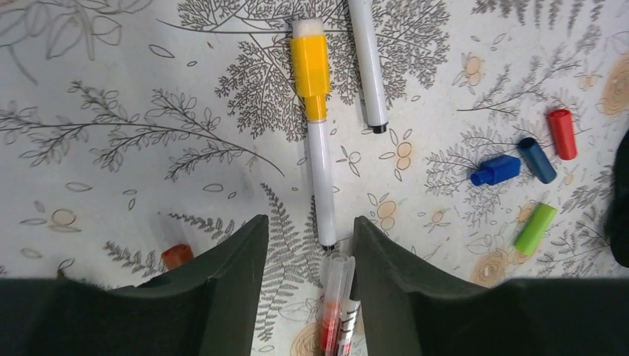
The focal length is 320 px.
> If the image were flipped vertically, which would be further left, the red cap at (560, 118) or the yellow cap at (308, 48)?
The yellow cap
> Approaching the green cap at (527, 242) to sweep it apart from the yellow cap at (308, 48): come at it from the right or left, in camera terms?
Left
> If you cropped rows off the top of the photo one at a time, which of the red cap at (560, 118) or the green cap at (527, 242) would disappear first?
The red cap
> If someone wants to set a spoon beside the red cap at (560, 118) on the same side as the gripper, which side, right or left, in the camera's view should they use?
Left
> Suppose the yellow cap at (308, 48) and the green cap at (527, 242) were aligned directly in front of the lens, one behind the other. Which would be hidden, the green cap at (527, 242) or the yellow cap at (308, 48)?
The green cap
